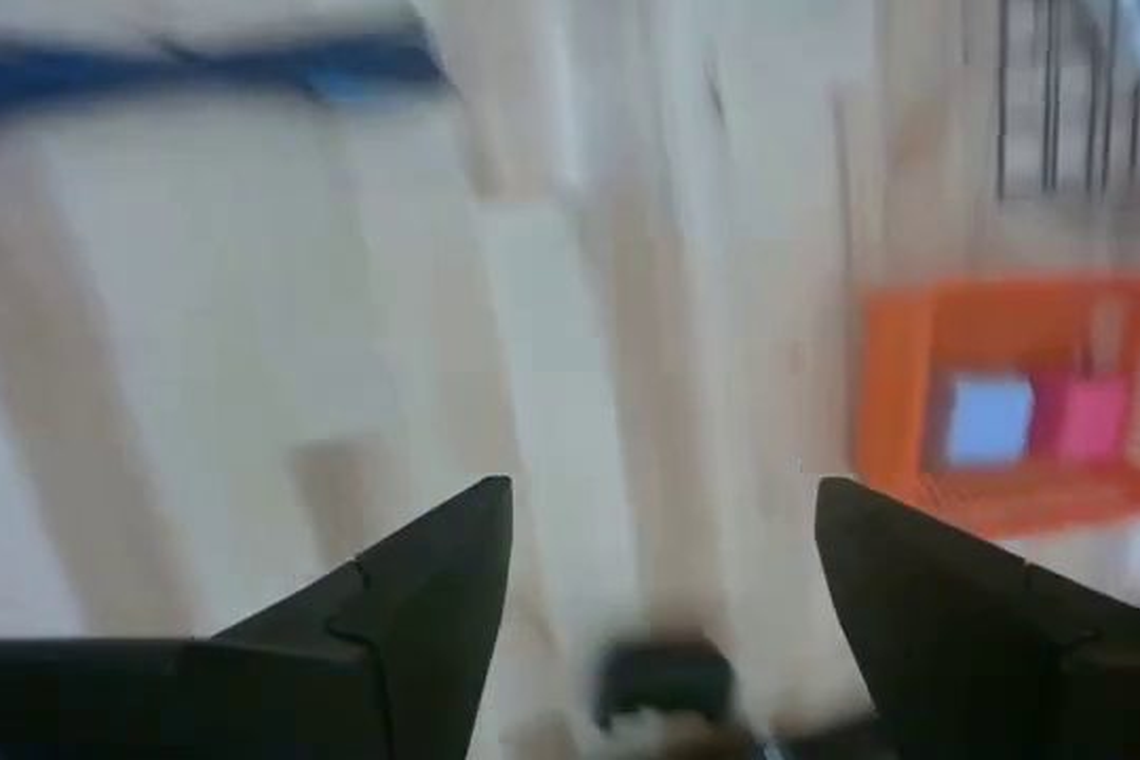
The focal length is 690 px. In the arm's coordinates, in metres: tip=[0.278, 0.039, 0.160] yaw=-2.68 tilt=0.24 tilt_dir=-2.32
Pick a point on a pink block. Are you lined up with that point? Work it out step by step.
Pink block: at (1079, 402)
Going straight down, the gripper lands at: (531, 313)
Error right in the image: about 0.250 m
Error up in the image: about -0.045 m
Image right, in the arm's axes = (cos(yaw), sin(yaw)) = (cos(-2.68), sin(-2.68)) = (-0.895, -0.445)
Image up, in the arm's axes = (-sin(yaw), cos(yaw)) = (0.445, -0.895)
Move = error right * image right + error up * image up = 0.250 * (-0.895, -0.445) + (-0.045) * (0.445, -0.895) = (-0.244, -0.071) m
Goal = tip + move = (0.278, 0.039) + (-0.244, -0.071) = (0.034, -0.032) m
Distance to move = sqrt((-0.244)^2 + (-0.071)^2) = 0.254 m
Lined up (within 0.02 m)? 0.254 >= 0.02, so no
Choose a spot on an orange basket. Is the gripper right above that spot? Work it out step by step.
Orange basket: at (1001, 326)
Going straight down, the gripper lands at: (531, 313)
Error right in the image: about 0.225 m
Error up in the image: about -0.013 m
Image right, in the arm's axes = (cos(yaw), sin(yaw)) = (cos(-2.68), sin(-2.68)) = (-0.895, -0.445)
Image up, in the arm's axes = (-sin(yaw), cos(yaw)) = (0.445, -0.895)
Move = error right * image right + error up * image up = 0.225 * (-0.895, -0.445) + (-0.013) * (0.445, -0.895) = (-0.207, -0.088) m
Goal = tip + move = (0.278, 0.039) + (-0.207, -0.088) = (0.071, -0.049) m
Distance to move = sqrt((-0.207)^2 + (-0.088)^2) = 0.225 m
Lined up (within 0.02 m)? 0.225 >= 0.02, so no
